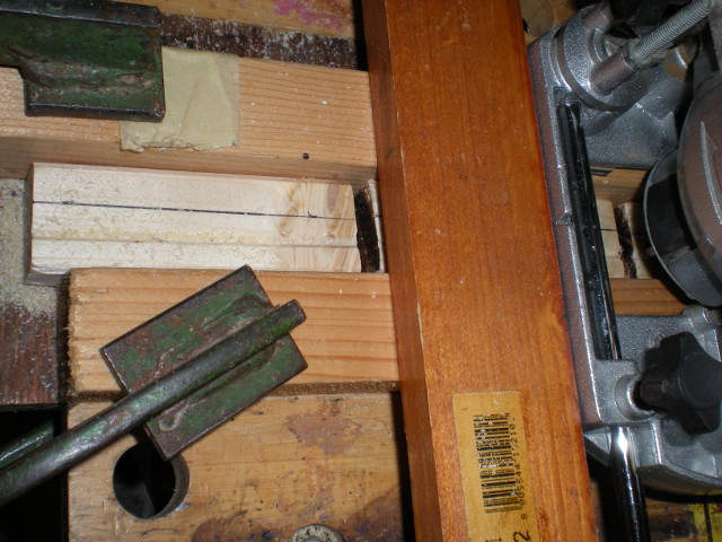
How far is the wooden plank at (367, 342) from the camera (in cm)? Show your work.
Edge pixels: (68, 308), (677, 308)
Actual span ≈ 22.6 cm
Span in pixels = 677 − 68 = 609 px
Focal length ≈ 920 px
Depth = focal length × actual span / span in pixels = 920 × 22.6 / 609 = 34.1 cm
